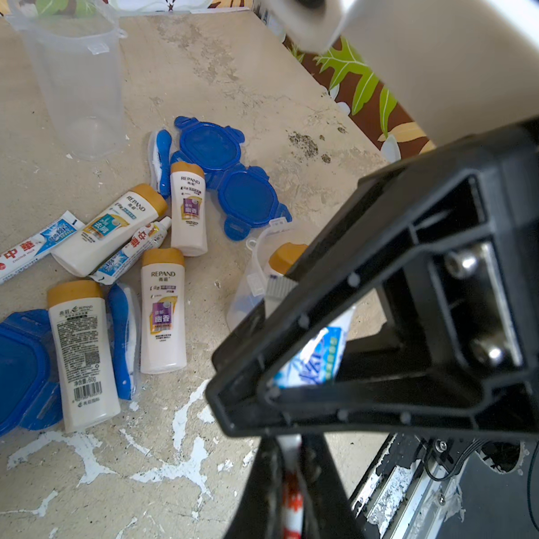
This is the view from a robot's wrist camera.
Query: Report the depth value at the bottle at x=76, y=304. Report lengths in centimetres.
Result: roughly 27.0 cm
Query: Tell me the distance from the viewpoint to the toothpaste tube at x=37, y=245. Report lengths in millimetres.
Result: roughly 290 mm
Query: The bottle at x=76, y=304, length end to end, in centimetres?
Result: roughly 11.9 cm
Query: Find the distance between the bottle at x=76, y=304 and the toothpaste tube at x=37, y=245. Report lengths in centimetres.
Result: roughly 7.4 cm
